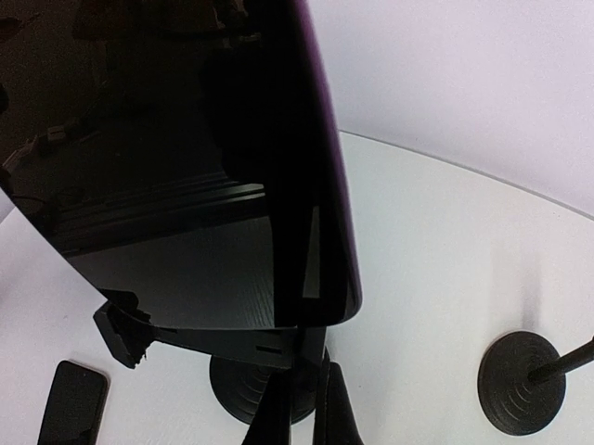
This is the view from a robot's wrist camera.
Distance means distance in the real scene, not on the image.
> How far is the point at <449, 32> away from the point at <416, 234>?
10.7 inches
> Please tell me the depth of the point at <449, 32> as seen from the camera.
13.0 inches
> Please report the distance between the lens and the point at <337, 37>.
16.1 inches
